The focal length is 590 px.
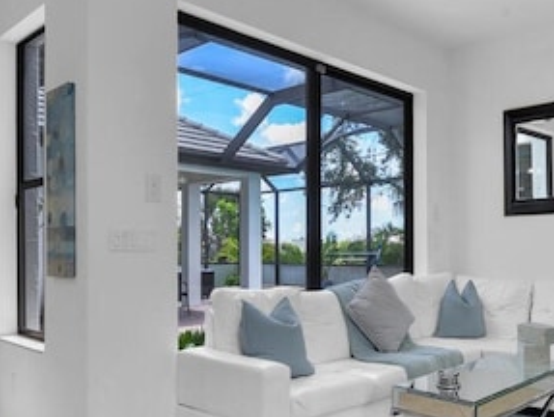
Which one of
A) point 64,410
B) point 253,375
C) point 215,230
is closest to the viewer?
point 253,375

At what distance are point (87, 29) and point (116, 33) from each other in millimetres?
133

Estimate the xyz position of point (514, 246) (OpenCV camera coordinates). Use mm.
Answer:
(1885, 295, 4383)

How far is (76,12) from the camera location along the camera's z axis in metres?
3.15

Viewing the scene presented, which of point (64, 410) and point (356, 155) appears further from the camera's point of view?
point (356, 155)

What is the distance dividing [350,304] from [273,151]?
1.35 metres

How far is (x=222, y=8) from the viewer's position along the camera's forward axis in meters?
3.53

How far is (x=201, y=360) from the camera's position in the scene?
3.00 metres

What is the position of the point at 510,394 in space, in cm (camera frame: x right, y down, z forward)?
(103, 83, 240)

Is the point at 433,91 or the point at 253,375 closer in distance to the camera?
the point at 253,375

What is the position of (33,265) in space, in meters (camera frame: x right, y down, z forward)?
(-1.44, 0.37, 4.05)

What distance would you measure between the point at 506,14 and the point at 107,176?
3.01m

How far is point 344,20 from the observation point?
422 centimetres

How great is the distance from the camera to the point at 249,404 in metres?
2.67

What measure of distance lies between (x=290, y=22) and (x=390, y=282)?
5.90ft

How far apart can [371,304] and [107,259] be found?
4.90ft

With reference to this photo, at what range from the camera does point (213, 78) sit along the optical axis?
158 inches

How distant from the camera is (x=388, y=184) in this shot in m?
4.78

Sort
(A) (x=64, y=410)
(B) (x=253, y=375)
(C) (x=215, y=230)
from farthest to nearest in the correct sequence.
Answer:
1. (C) (x=215, y=230)
2. (A) (x=64, y=410)
3. (B) (x=253, y=375)

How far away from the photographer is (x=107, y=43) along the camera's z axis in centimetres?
310

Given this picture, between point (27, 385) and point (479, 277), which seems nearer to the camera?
point (27, 385)

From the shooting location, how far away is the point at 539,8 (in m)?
4.03

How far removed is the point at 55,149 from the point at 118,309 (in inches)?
34.9
